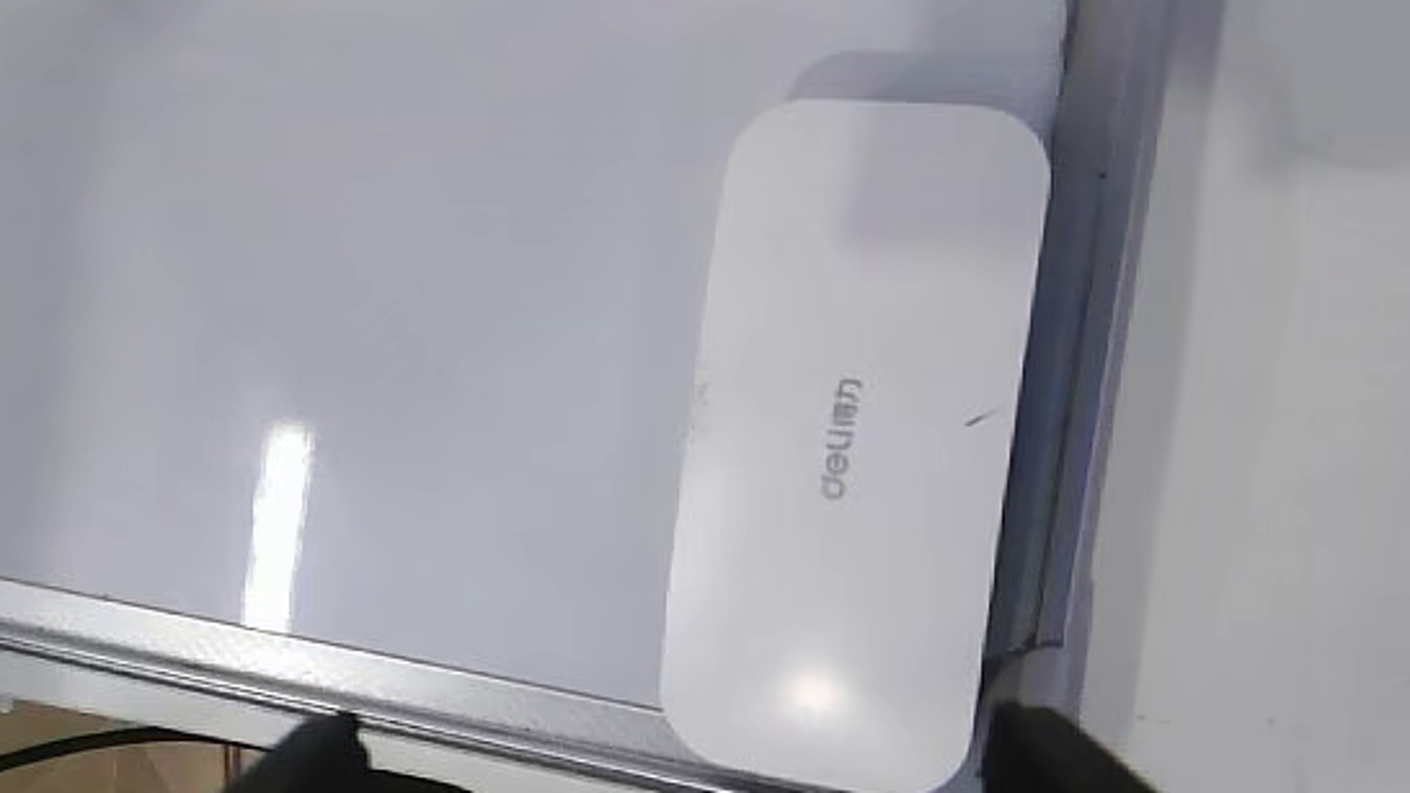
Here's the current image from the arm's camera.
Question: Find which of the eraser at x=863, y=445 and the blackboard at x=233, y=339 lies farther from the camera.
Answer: blackboard

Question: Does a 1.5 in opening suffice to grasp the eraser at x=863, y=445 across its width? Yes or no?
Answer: No

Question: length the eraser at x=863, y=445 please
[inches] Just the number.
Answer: 5.2

